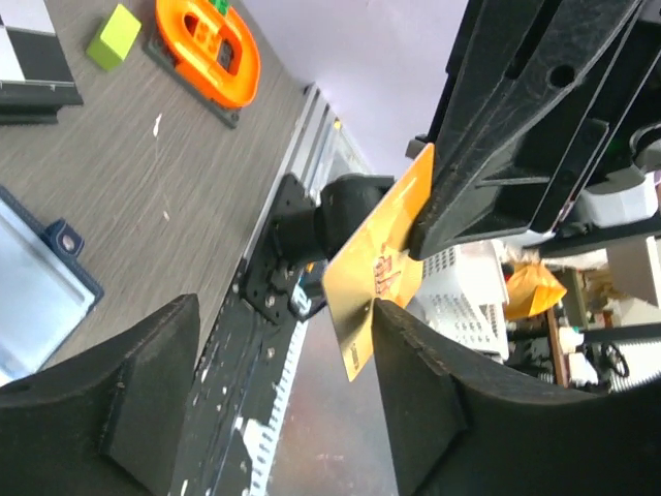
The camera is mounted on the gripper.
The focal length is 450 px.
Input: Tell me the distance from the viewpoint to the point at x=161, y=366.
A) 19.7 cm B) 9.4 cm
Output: B)
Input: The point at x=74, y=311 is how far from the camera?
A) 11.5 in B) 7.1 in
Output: A)
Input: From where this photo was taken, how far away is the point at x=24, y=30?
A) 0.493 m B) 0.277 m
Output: B)
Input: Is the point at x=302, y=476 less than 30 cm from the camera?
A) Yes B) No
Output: B)
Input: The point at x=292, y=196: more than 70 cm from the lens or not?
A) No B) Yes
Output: A)
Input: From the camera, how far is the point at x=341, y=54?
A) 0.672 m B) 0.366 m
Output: A)
